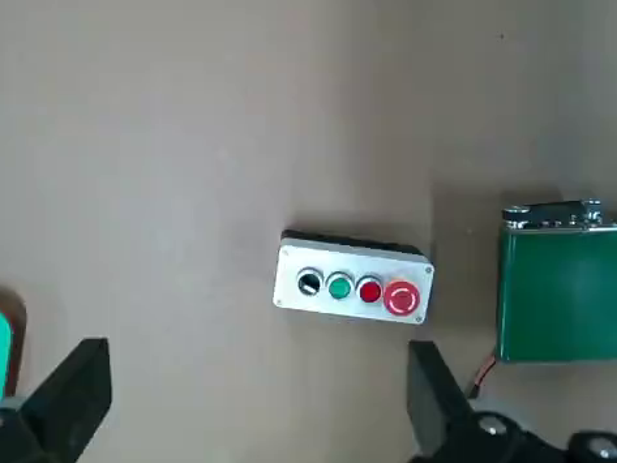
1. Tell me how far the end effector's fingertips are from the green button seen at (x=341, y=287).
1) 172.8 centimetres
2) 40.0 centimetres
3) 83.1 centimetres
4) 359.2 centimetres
2
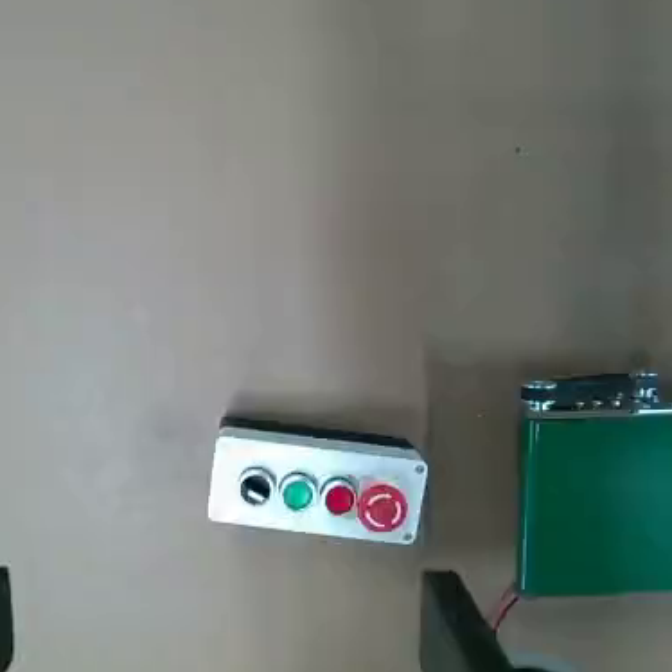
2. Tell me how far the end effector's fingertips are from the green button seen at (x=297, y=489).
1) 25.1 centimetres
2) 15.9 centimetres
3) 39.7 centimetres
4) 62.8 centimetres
3
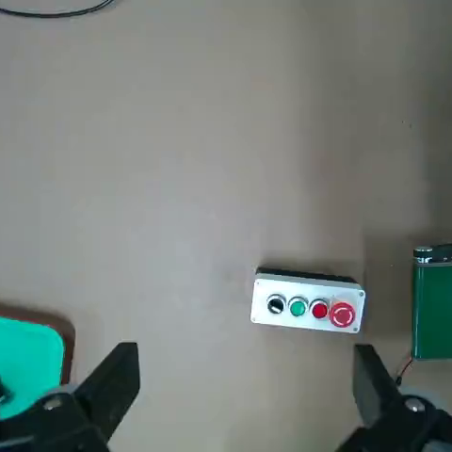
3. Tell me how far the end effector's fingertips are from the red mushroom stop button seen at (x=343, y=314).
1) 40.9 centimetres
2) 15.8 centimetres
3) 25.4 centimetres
1
